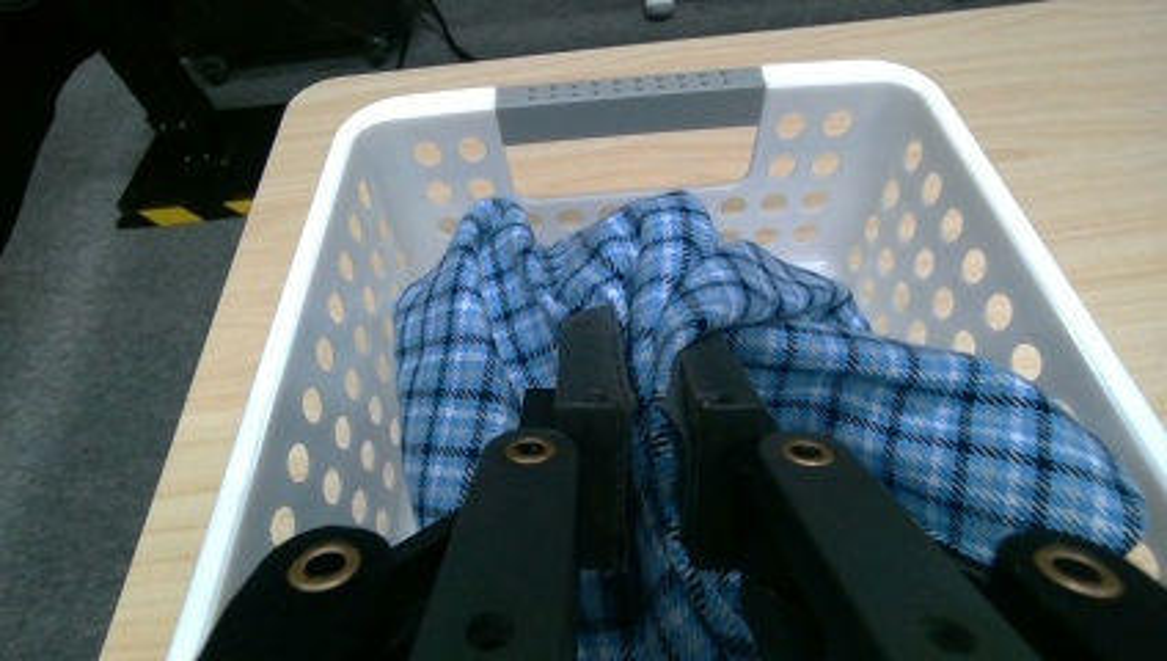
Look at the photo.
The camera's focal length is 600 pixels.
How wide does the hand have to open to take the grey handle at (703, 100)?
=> ~16 mm.
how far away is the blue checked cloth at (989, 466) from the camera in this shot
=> ~90 mm.
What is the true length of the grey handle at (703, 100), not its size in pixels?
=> ~79 mm.
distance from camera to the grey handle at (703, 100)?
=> ~175 mm.
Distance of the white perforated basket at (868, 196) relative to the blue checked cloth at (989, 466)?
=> ~127 mm.
